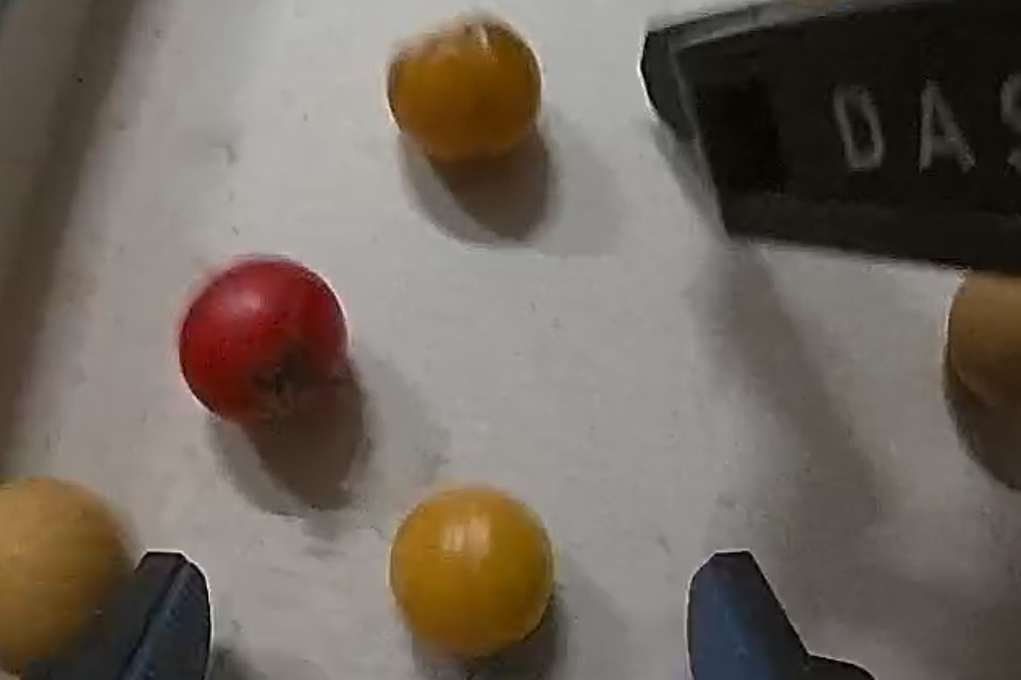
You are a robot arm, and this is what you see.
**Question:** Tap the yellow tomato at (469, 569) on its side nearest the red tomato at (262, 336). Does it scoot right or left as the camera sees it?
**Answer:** right

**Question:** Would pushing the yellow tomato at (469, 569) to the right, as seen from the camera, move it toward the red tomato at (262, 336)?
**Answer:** no

